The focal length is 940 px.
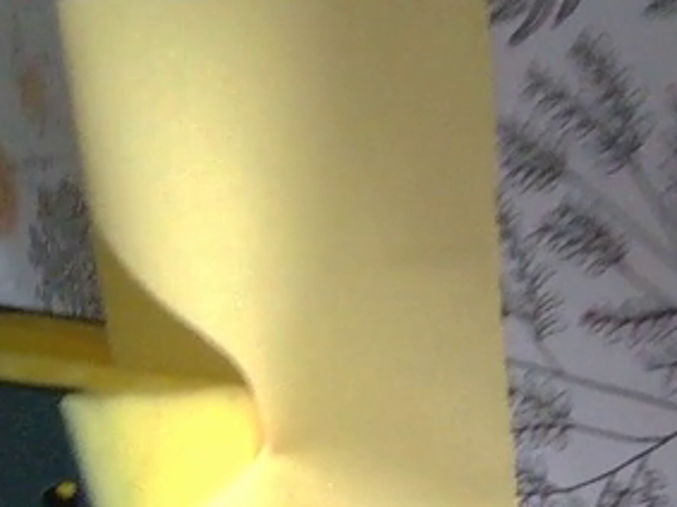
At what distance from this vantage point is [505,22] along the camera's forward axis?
151 mm

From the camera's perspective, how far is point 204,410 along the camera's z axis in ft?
0.60

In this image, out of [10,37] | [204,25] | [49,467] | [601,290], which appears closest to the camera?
[601,290]

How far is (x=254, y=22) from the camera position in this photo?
7.24 inches

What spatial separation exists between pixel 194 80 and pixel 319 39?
26mm

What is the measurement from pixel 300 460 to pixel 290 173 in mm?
57

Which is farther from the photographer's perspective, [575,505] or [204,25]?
[204,25]

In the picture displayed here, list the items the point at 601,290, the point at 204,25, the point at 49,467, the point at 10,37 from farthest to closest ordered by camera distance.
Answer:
the point at 10,37
the point at 204,25
the point at 49,467
the point at 601,290

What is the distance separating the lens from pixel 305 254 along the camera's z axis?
0.18 m

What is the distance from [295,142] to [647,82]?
7.1 centimetres

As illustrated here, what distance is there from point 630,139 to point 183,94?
0.09m

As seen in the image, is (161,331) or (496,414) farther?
(161,331)

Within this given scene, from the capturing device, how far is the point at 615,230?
5.45 inches

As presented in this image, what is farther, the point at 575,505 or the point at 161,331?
the point at 161,331

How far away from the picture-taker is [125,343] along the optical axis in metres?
0.20

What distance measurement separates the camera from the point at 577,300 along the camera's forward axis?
14.5 centimetres

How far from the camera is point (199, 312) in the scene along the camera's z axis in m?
0.19

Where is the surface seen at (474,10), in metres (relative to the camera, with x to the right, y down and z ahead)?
(0.023, -0.039, 0.157)

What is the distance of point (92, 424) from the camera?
16.7cm

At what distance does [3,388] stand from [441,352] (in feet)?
0.24

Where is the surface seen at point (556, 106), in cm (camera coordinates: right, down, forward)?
(3.4, -2.3, 14.5)

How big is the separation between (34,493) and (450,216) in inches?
3.37

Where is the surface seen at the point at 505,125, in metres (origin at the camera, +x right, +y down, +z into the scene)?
(0.027, -0.021, 0.153)
